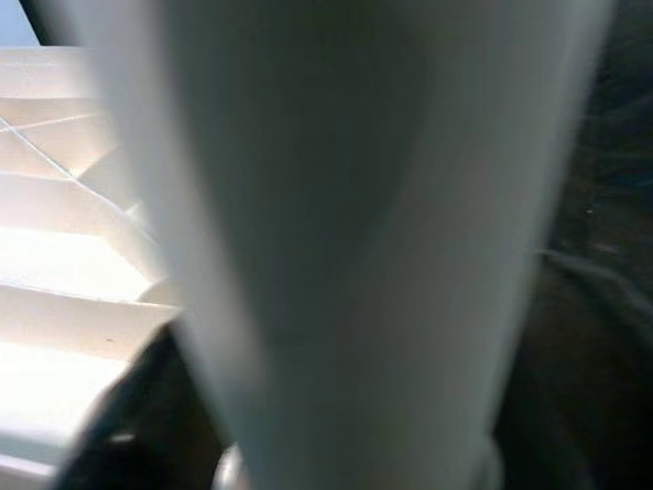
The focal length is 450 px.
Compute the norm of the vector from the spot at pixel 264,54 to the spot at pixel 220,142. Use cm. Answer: I'd say 1.3 centimetres.
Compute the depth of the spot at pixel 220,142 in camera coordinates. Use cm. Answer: Estimated at 5.6 centimetres.
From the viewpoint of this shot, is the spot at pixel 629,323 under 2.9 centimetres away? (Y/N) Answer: N
